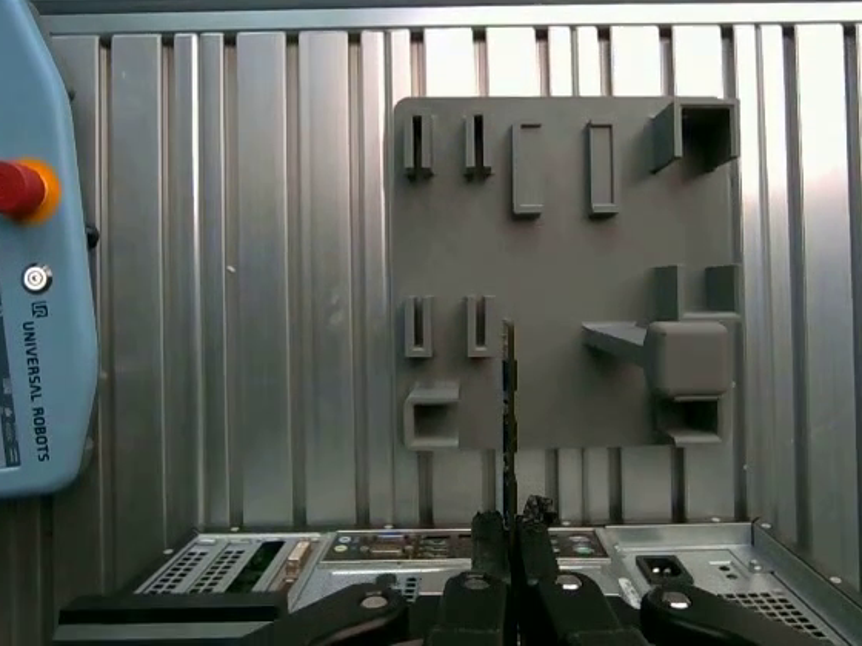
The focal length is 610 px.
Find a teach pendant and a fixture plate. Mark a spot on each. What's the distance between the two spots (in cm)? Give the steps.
Teach pendant: pixel (26, 246), depth ≈ 34.0 cm
Fixture plate: pixel (564, 279), depth ≈ 37.7 cm
Offset across the image ≈ 30.8 cm
Depth offset = 37.7 - 34.0 = 3.7 cm
Straight-line distance = √(offset across the image² + depth offset²) = √(30.8² + 3.7²) = 31.0 cm
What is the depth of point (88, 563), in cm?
37.6
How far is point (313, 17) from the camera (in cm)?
38.4
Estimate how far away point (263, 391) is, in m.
0.380
